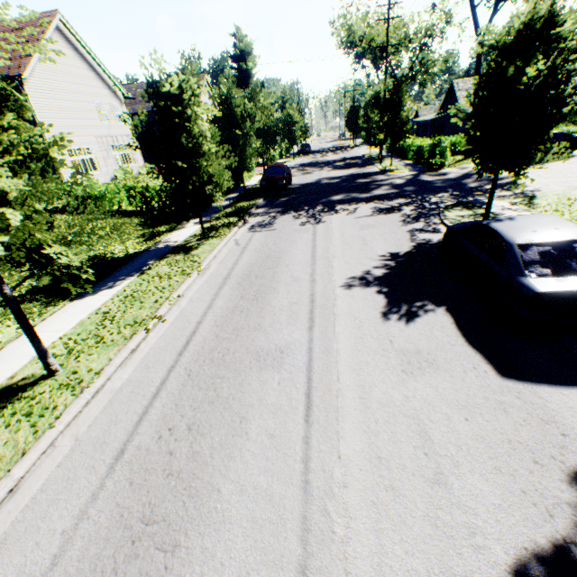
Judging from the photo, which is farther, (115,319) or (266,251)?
(266,251)

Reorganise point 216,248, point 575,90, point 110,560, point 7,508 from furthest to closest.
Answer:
point 216,248 > point 575,90 > point 7,508 > point 110,560

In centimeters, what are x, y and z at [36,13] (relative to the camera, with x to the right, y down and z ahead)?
(-318, -347, 365)

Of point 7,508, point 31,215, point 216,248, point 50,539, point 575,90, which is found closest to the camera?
point 50,539

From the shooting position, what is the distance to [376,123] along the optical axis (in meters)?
24.6

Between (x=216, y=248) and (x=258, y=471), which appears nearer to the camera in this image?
(x=258, y=471)

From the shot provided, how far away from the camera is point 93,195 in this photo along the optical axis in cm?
1702

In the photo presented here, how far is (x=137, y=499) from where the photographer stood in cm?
363

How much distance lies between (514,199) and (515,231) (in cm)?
1006

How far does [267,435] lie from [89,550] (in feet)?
7.47

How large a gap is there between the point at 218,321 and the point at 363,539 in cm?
501

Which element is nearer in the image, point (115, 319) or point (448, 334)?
point (448, 334)

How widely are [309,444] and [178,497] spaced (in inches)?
69.6

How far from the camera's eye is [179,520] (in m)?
3.37

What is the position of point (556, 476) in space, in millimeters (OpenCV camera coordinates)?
(3149, 2207, 3387)

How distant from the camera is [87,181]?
22219 mm

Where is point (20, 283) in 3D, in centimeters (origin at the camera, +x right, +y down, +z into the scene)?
(-462, -9, 496)

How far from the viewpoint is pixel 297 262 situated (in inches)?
376

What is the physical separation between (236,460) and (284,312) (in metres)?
3.61

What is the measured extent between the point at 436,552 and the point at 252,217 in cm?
1448

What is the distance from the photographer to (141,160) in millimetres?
29375

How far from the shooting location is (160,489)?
3.69 metres

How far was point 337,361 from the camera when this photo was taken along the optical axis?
5.39 meters
